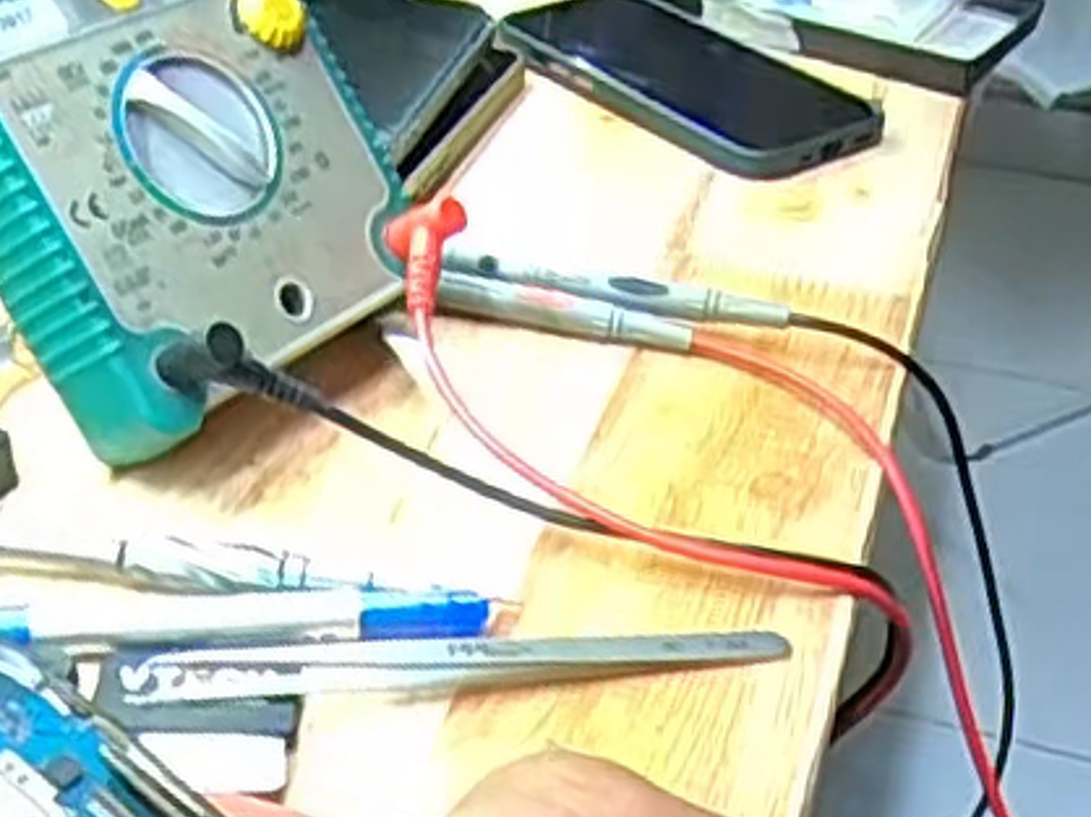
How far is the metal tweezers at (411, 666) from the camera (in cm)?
31.3
